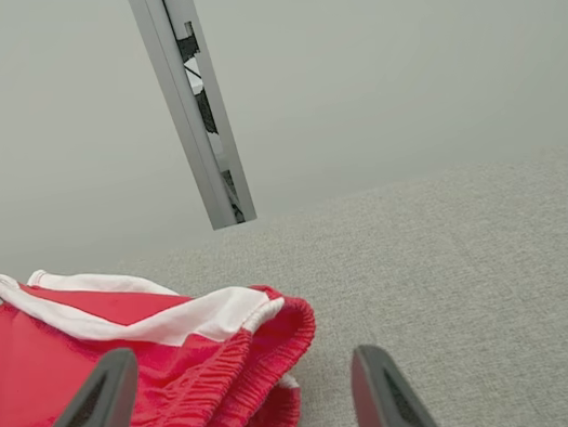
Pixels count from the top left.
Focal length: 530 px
Q1. By what amount is the spot at (367, 203) deeper than the spot at (394, 279)? [cm] Round it. Number only.
A1. 12

Q2. Range to the spot at (438, 216)? [cm] Round it. Number only.
A2. 38

Q3. Distance from camera: which is greater, the spot at (541, 191) or the spot at (172, 228)?
A3. spot at (172, 228)

